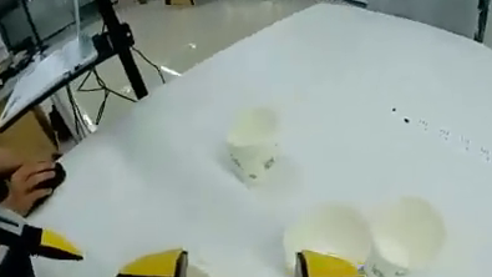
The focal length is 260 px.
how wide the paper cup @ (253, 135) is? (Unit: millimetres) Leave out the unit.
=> 58
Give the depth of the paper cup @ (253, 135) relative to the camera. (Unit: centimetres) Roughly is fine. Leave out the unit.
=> 31
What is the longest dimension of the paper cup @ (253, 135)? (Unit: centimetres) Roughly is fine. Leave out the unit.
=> 10
